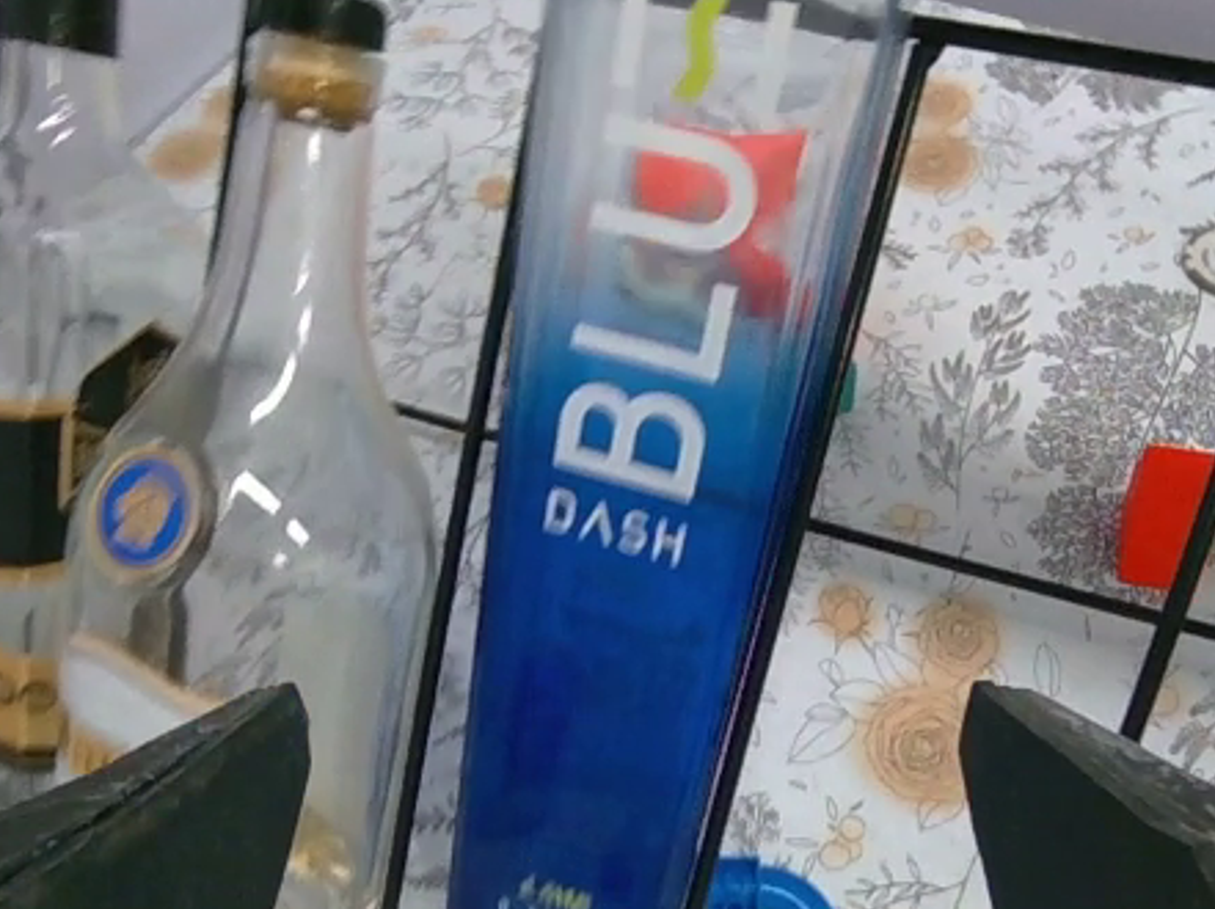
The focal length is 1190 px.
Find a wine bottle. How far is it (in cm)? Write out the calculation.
Location: (249, 538)
Opposite edges: (97, 461), (431, 517)
Size in pixels = √((431 − 97)² + (517 − 461)²) = 339 px
Physical size ≈ 7.8 cm
Depth = focal length × physical size / size in pixels = 1190 × 7.8 / 339 = 27.4 cm
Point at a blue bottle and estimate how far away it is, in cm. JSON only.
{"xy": [712, 114], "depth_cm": 20.8}
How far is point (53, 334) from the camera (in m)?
0.294
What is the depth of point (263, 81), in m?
0.259
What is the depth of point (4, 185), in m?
0.293
